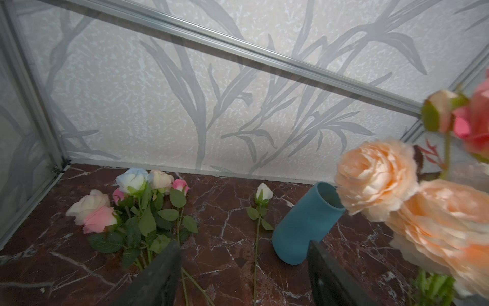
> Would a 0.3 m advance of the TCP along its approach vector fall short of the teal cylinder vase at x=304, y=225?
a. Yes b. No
b
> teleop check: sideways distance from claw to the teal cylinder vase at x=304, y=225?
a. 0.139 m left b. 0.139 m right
b
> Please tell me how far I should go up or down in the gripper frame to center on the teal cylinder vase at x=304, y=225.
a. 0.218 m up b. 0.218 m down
b
